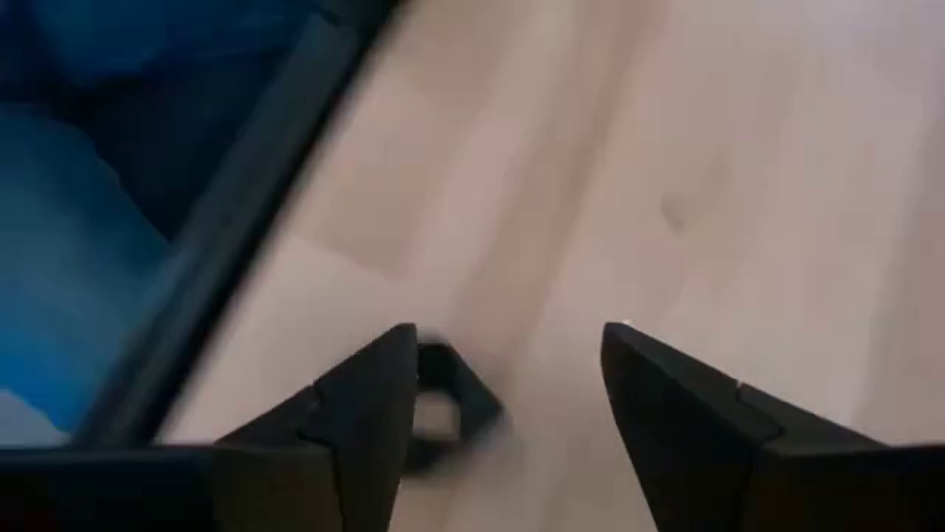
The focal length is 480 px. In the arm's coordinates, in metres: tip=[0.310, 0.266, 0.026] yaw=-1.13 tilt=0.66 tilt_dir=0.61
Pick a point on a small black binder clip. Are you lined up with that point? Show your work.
Small black binder clip: pixel (440, 402)
Going straight down, the gripper lands at: (522, 363)
Offset right in the picture ≈ -0.024 m
Offset up in the picture ≈ -0.012 m
Picture right, in the arm's axes = (cos(yaw), sin(yaw)) = (cos(-1.13), sin(-1.13)) = (0.427, -0.904)
Picture up, in the arm's axes = (-sin(yaw), cos(yaw)) = (0.904, 0.427)
Move = offset right · picture right + offset up · picture up = -0.024 · (0.427, -0.904) + (-0.012) · (0.904, 0.427) = (-0.021, 0.017) m
New position = tip + move = (0.310, 0.266) + (-0.021, 0.017) = (0.289, 0.283) m
Distance to move = √((-0.021)² + 0.017²) = 0.027 m
Lined up (within 0.02 m)? 0.027 ≥ 0.02, so no
